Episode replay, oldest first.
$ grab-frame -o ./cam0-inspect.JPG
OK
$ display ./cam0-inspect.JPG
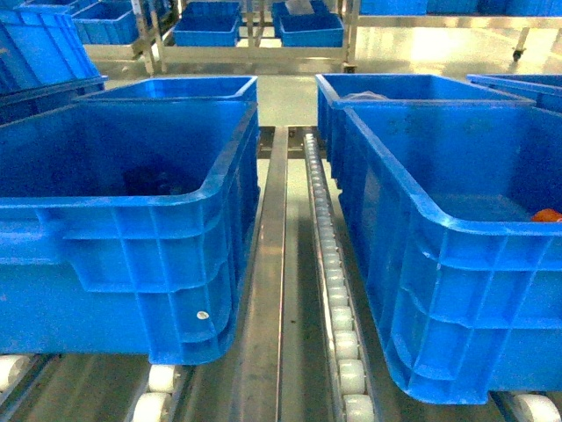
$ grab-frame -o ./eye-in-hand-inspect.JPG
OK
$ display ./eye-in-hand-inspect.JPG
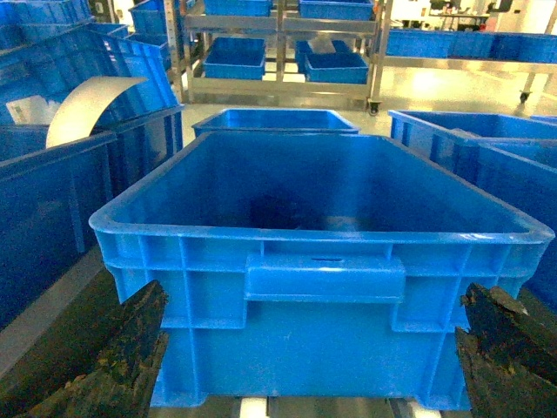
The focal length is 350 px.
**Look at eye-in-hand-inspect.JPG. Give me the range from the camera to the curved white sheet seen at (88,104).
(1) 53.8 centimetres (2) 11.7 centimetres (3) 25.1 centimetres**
1

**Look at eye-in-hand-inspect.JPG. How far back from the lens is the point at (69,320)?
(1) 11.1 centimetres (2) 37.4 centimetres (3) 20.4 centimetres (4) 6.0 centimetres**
2

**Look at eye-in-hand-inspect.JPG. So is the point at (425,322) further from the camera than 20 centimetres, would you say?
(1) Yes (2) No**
1

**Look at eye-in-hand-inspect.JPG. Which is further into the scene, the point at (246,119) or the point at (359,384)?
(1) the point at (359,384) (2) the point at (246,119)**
2

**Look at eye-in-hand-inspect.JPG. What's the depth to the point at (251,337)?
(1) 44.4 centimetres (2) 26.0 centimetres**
2

